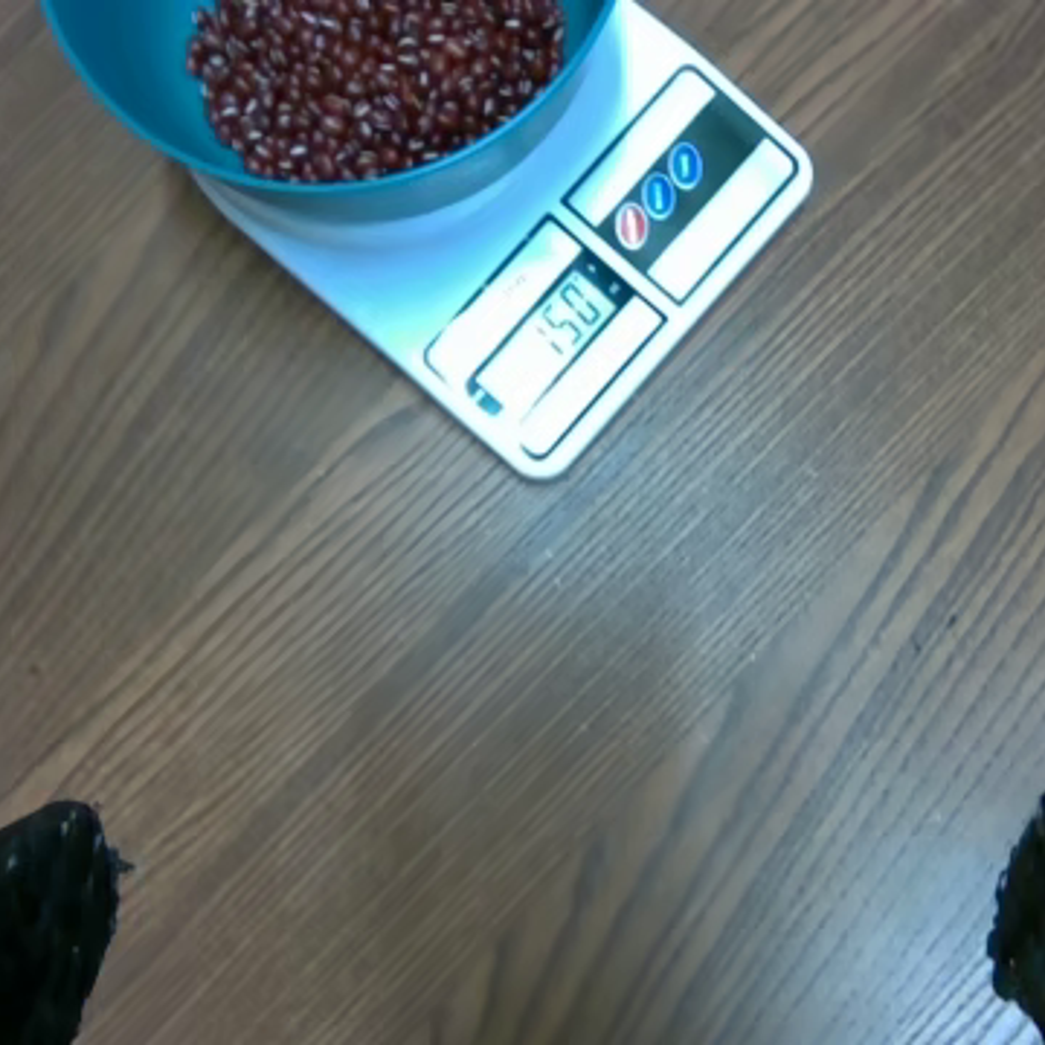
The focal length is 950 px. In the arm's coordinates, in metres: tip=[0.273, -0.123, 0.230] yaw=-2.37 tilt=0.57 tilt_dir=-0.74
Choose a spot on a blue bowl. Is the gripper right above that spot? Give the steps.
Blue bowl: at (120, 76)
Where the gripper would land: (596, 701)
Gap right in the image: about -0.135 m
Gap up in the image: about 0.179 m
Image right, in the arm's axes = (cos(yaw), sin(yaw)) = (cos(-2.37), sin(-2.37)) = (-0.717, -0.697)
Image up, in the arm's axes = (-sin(yaw), cos(yaw)) = (0.697, -0.717)
Move = gap right * image right + gap up * image up = -0.135 * (-0.717, -0.697) + 0.179 * (0.697, -0.717) = (0.222, -0.034) m
Goal = tip + move = (0.273, -0.123) + (0.222, -0.034) = (0.495, -0.157) m
Length of the move = sqrt(0.222^2 + (-0.034)^2) = 0.225 m
Lined up (within 0.02 m)? 0.225 >= 0.02, so no
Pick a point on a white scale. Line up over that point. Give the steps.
White scale: at (526, 294)
Where the gripper would land: (596, 701)
Gap right in the image: about -0.024 m
Gap up in the image: about 0.138 m
Image right, in the arm's axes = (cos(yaw), sin(yaw)) = (cos(-2.37), sin(-2.37)) = (-0.717, -0.697)
Image up, in the arm's axes = (-sin(yaw), cos(yaw)) = (0.697, -0.717)
Move = gap right * image right + gap up * image up = -0.024 * (-0.717, -0.697) + 0.138 * (0.697, -0.717) = (0.113, -0.082) m
Goal = tip + move = (0.273, -0.123) + (0.113, -0.082) = (0.386, -0.205) m
Length of the move = sqrt(0.113^2 + (-0.082)^2) = 0.140 m
Lined up before the move (within 0.02 m)? 0.140 >= 0.02, so no
